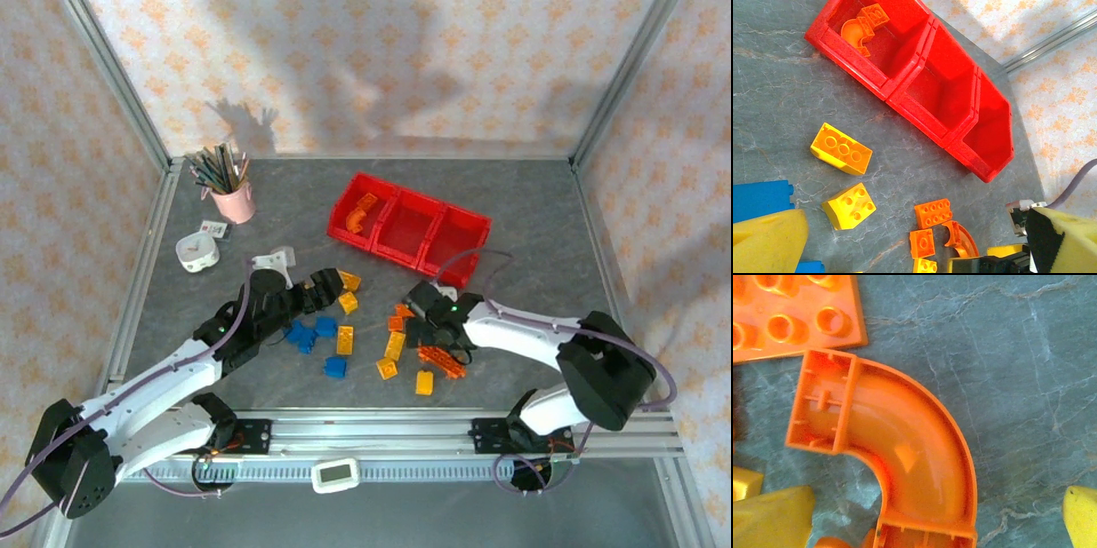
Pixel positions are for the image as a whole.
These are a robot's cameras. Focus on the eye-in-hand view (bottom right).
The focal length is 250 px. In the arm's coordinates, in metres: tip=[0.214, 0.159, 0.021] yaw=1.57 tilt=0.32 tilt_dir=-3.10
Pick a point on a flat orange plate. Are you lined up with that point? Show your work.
Flat orange plate: pixel (790, 305)
Where the gripper would land: (939, 498)
Error right in the image: about -0.051 m
Error up in the image: about 0.069 m
Image right, in the arm's axes = (cos(yaw), sin(yaw)) = (cos(1.57), sin(1.57)) = (0.001, 1.000)
Image up, in the arm's axes = (-sin(yaw), cos(yaw)) = (-1.000, 0.001)
Move = error right * image right + error up * image up = -0.051 * (0.001, 1.000) + 0.069 * (-1.000, 0.001) = (-0.069, -0.051) m
Target = tip + move = (0.214, 0.159) + (-0.069, -0.051) = (0.145, 0.108) m
Length of the move = sqrt((-0.069)^2 + (-0.051)^2) = 0.086 m
Lined up (within 0.02 m)? 0.086 >= 0.02, so no
